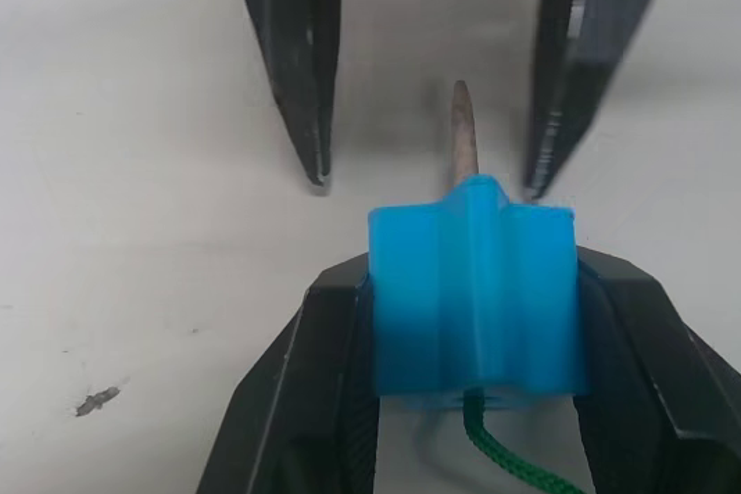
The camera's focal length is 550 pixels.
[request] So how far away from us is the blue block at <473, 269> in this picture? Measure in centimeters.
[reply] ~7.5 centimeters
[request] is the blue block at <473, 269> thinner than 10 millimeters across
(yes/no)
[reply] No
